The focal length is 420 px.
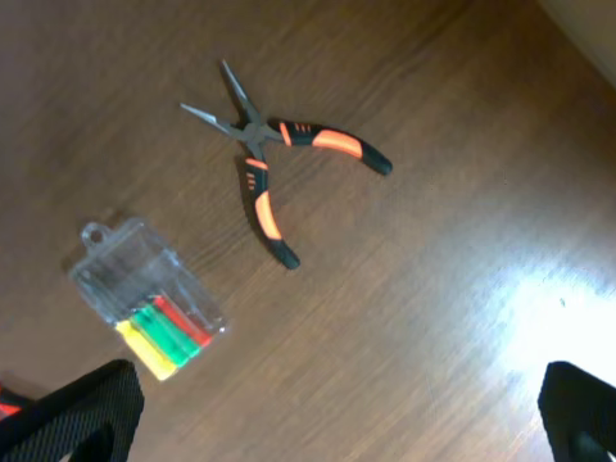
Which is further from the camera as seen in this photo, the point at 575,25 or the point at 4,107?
the point at 4,107

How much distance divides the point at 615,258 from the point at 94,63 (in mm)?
452

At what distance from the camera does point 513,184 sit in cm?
33.1

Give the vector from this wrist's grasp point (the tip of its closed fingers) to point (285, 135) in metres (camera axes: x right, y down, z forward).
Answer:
(-0.023, -0.107, 0.224)

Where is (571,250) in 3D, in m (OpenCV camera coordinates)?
(0.222, 0.017, 0.333)

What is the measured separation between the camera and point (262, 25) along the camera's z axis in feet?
1.08

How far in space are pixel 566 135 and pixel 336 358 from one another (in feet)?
0.87

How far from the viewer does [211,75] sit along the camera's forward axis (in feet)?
1.09

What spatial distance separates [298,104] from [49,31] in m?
0.20

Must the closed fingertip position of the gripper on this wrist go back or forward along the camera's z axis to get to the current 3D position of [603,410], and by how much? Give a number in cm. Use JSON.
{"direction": "back", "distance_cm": 2.5}

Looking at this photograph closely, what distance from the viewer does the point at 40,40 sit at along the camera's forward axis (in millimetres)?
333

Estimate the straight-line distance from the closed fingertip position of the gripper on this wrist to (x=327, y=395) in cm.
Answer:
27.0

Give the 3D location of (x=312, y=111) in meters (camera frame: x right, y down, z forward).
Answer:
(0.004, -0.095, 0.331)

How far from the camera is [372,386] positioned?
1.125 ft

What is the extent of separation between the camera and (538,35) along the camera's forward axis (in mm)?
323

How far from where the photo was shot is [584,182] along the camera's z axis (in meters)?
0.33

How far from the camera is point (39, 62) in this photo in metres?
0.33

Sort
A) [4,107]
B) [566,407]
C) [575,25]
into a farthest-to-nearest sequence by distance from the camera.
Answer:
[4,107], [575,25], [566,407]

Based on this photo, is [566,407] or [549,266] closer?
[566,407]

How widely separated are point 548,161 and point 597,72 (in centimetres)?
8.3

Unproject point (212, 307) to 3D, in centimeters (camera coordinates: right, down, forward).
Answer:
(-7.6, 6.1, 34.1)

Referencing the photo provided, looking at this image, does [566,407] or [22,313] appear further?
[22,313]

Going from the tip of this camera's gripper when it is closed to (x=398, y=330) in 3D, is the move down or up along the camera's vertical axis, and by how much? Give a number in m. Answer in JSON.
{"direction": "down", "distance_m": 0.048}

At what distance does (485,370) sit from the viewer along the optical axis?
0.34 metres

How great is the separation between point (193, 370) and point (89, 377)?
0.914ft

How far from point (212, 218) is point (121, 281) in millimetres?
88

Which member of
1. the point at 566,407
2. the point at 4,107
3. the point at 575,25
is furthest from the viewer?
the point at 4,107
